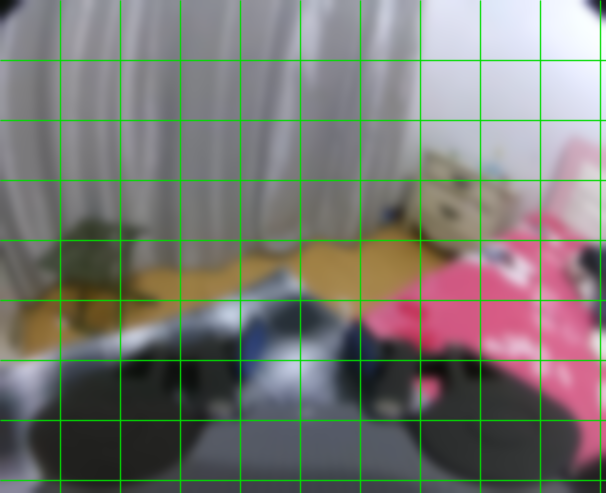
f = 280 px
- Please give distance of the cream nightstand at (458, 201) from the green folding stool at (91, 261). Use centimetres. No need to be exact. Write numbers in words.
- One hundred sixty centimetres
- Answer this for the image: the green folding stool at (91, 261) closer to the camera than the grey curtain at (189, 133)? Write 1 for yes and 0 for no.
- 1
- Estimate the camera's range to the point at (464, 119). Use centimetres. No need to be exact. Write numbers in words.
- One hundred thirty-five centimetres
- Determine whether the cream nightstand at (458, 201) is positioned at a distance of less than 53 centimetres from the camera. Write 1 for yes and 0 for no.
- 0
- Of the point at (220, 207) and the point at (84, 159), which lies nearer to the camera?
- The point at (84, 159)
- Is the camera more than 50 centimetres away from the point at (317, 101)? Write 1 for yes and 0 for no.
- 1
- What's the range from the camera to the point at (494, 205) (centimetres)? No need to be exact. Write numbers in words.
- One hundred thirteen centimetres
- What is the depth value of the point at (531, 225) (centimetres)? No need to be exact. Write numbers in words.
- Seventy-eight centimetres
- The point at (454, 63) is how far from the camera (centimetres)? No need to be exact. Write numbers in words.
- One hundred seventeen centimetres
